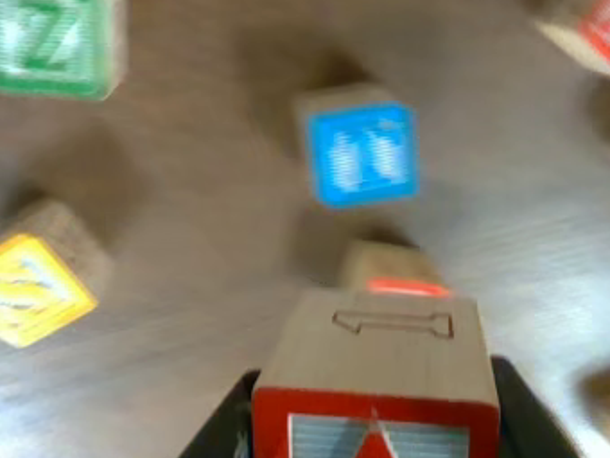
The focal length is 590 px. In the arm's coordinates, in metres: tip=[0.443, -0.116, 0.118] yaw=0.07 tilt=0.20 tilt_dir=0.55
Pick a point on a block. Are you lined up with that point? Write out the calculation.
Block: pixel (29, 284)
Where the gripper would land: (301, 166)
Offset right in the picture ≈ -0.086 m
Offset up in the picture ≈ -0.024 m
Picture right, in the arm's axes = (cos(yaw), sin(yaw)) = (cos(0.07), sin(0.07)) = (0.998, 0.070)
Picture up, in the arm's axes = (-sin(yaw), cos(yaw)) = (-0.070, 0.998)
Move = offset right × picture right + offset up × picture up = -0.086 × (0.998, 0.070) + (-0.024) × (-0.070, 0.998) = (-0.084, -0.030) m
New position = tip + move = (0.443, -0.116) + (-0.084, -0.030) = (0.359, -0.146) m
Length of the move = √((-0.084)² + (-0.030)²) = 0.089 m
Lined up (within 0.02 m)? 0.089 ≥ 0.02, so no
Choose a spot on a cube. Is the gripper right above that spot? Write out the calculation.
Cube: pixel (375, 394)
Where the gripper would land: (301, 166)
Offset right in the picture ≈ -0.001 m
Offset up in the picture ≈ 0.018 m, ignoring height (the point only appears below the landing spot because of the viewpoint)
Picture right, in the arm's axes = (cos(yaw), sin(yaw)) = (cos(0.07), sin(0.07)) = (0.998, 0.070)
Picture up, in the arm's axes = (-sin(yaw), cos(yaw)) = (-0.070, 0.998)
Move = offset right × picture right + offset up × picture up = -0.001 × (0.998, 0.070) + 0.018 × (-0.070, 0.998) = (-0.002, 0.018) m
New position = tip + move = (0.443, -0.116) + (-0.002, 0.018) = (0.441, -0.098) m
Length of the move = √((-0.002)² + 0.018²) = 0.018 m
Lined up (within 0.02 m)? 0.018 < 0.02, so yes
